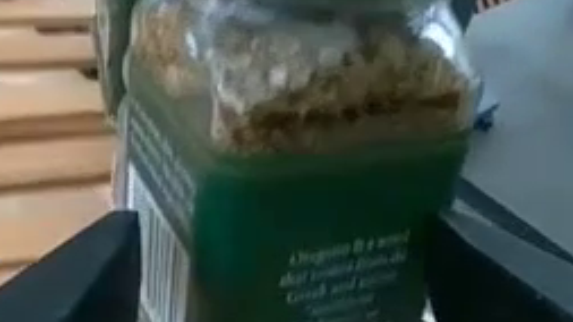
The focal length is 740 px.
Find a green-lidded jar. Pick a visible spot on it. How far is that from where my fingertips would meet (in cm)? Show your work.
Where the fingertips would meet: pixel (286, 252), depth ≈ 10.9 cm
Green-lidded jar: pixel (297, 107), depth ≈ 8.5 cm
Ahead = object depth - fingertip depth = 8.5 - 10.9 = -2.4 cm
Right of the fingertips ≈ -0.1 cm
Down from the fingertips ≈ -2.1 cm
Total distance = sqrt(ahead^2 + right^2 + down^2) = sqrt((-2.4)^2 + (-0.1)^2 + (-2.1)^2) = 3.2 cm
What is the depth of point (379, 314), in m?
0.103
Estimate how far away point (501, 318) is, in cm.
8.3
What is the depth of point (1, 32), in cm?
24.6
